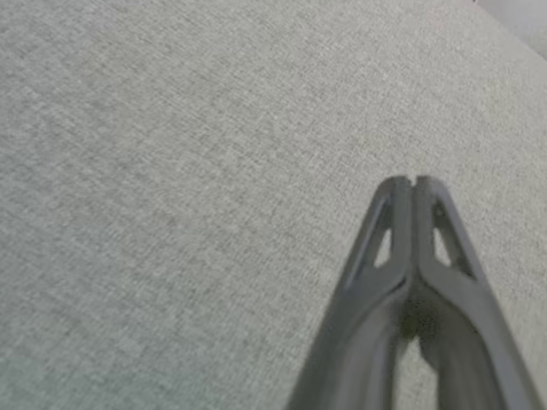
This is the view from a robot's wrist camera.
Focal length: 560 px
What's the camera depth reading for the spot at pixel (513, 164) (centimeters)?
26
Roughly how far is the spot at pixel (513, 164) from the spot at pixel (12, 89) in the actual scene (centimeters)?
21
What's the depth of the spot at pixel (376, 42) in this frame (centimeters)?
27
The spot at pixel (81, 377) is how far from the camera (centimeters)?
13
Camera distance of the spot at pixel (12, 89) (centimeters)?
17
